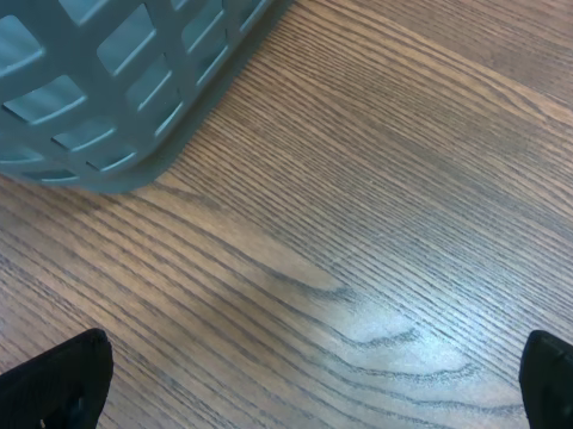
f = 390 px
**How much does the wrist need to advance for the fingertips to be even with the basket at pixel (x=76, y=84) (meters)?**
0.051

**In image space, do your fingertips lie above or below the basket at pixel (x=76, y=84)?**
below

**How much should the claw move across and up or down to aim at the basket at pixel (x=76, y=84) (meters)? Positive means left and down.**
[0.070, -0.057]

